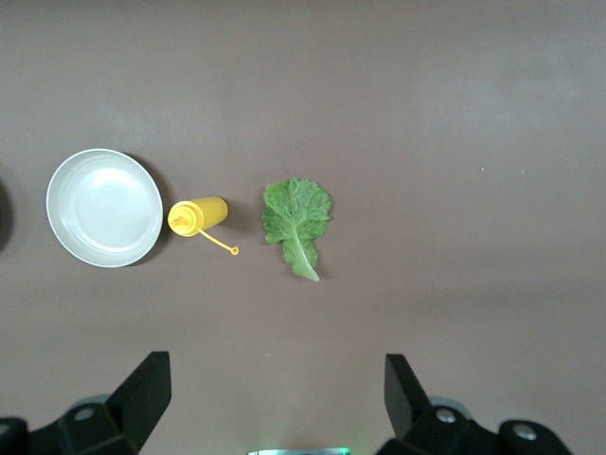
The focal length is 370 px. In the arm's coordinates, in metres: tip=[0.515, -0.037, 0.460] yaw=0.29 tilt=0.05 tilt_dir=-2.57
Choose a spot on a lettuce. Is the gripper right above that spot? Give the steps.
Lettuce: pixel (298, 223)
Where the gripper would land: (310, 229)
Offset right in the image ≈ -0.018 m
Offset up in the image ≈ 0.013 m
Image right, in the arm's axes = (cos(yaw), sin(yaw)) = (cos(0.29), sin(0.29)) = (0.958, 0.286)
Image up, in the arm's axes = (-sin(yaw), cos(yaw)) = (-0.286, 0.958)
Move = offset right · image right + offset up · image up = -0.018 · (0.958, 0.286) + 0.013 · (-0.286, 0.958) = (-0.021, 0.007) m
New position = tip + move = (0.515, -0.037) + (-0.021, 0.007) = (0.494, -0.030) m
Distance to move = √((-0.021)² + 0.007²) = 0.022 m
Lined up (within 0.02 m)? 0.022 ≥ 0.02, so no
